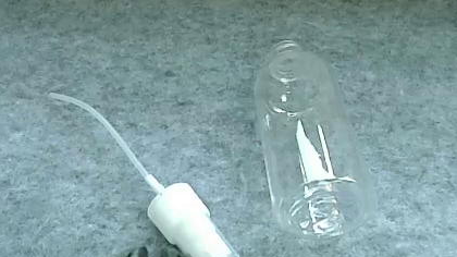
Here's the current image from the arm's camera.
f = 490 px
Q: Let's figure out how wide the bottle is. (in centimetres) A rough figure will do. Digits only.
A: 5
